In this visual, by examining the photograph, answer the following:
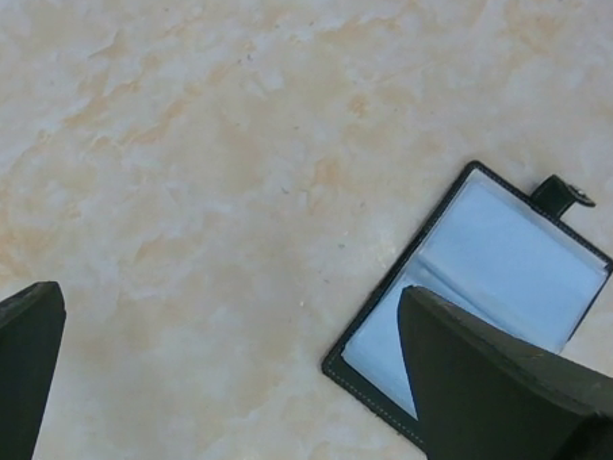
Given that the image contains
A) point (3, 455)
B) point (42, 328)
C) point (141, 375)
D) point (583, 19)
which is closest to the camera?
point (3, 455)

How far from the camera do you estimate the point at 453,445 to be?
11.8 cm

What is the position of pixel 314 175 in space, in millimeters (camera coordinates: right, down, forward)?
(4, -33, 355)

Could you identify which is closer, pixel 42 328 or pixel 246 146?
pixel 42 328

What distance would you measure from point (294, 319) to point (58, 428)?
0.467 feet

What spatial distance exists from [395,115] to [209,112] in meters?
0.115

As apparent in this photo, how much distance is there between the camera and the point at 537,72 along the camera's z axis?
39.2 centimetres

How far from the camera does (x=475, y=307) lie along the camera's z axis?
348 mm

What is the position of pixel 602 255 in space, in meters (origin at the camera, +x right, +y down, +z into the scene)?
(0.172, 0.015, 0.369)

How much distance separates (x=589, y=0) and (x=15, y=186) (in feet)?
1.265

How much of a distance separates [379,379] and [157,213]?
156 millimetres

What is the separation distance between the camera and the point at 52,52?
0.342 m

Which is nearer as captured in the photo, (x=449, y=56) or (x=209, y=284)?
(x=209, y=284)

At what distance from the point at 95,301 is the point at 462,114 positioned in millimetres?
249

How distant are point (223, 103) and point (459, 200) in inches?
5.97

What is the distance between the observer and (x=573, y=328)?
354 millimetres

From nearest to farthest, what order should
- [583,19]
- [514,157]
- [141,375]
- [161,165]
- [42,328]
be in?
[42,328], [141,375], [161,165], [514,157], [583,19]

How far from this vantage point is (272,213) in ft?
1.134

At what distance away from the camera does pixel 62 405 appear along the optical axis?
0.305 meters

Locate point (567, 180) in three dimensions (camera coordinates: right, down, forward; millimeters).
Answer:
(157, -30, 380)

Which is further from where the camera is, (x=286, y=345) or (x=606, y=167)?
(x=606, y=167)

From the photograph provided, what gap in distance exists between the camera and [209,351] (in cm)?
32.4

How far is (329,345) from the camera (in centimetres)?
33.6
